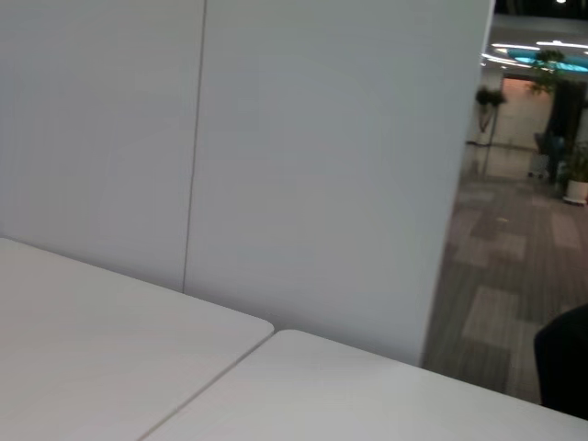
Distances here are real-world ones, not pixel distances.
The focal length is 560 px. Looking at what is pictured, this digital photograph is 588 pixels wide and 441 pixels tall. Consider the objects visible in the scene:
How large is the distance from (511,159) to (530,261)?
2.115 m

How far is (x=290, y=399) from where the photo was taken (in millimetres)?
645

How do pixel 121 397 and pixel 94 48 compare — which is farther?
pixel 94 48

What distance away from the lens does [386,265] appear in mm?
781

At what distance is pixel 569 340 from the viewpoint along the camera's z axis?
0.856m

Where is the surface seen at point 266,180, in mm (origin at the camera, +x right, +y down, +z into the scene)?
(-31, -64, 827)

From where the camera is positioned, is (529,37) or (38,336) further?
(529,37)

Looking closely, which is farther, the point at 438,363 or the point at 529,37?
the point at 529,37

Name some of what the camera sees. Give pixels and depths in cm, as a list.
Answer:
- white partition wall [276, 164]: 81.6 cm

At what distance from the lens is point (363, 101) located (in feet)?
2.458

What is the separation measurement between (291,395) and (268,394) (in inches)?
1.06

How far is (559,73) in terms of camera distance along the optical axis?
5367 mm

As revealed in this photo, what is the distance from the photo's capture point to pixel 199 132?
85.4 cm

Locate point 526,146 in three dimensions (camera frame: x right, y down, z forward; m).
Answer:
(2.370, -0.763, 5.594)

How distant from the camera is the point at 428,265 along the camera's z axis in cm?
75.9

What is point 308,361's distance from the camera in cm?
73.7

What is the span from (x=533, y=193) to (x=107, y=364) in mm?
5654

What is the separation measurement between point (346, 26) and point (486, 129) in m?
5.359
